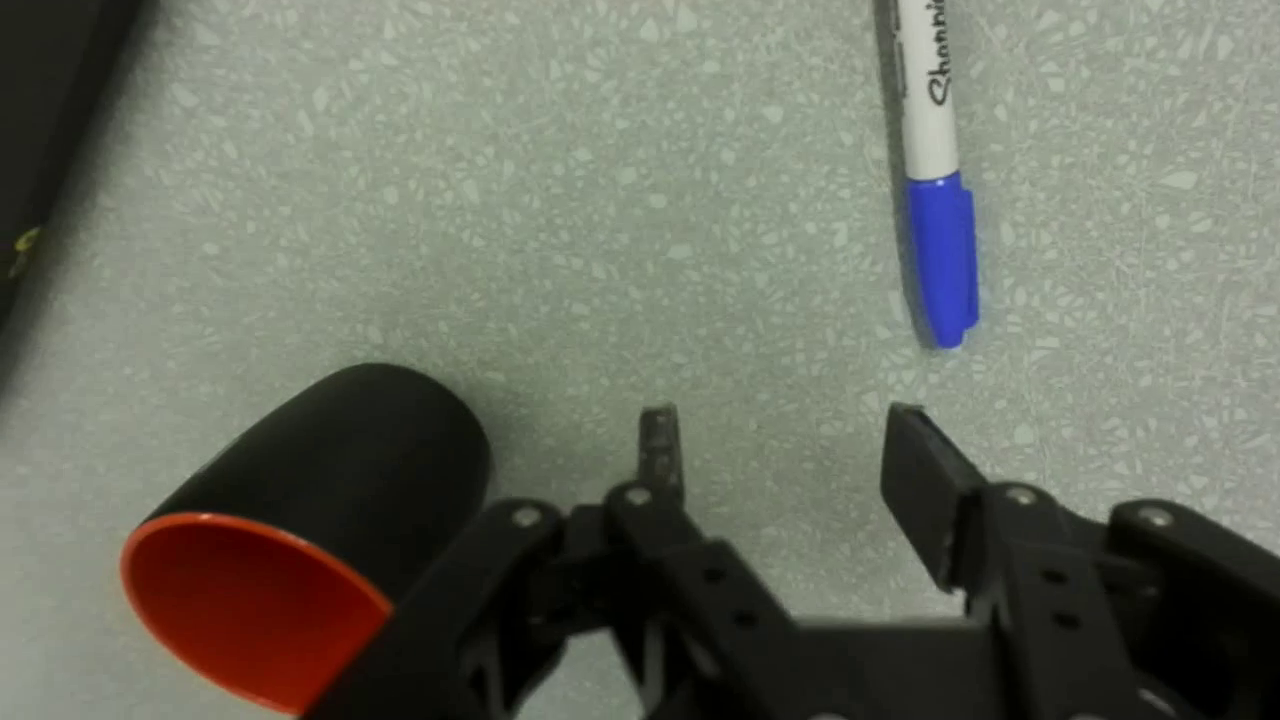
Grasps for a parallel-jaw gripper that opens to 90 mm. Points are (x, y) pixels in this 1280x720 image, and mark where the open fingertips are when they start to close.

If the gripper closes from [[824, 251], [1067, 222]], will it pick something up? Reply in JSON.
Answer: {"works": true}

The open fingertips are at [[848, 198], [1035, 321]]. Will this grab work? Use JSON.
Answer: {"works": false, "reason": "slips"}

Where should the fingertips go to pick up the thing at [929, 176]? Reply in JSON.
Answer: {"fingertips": [[869, 260], [1019, 233]]}

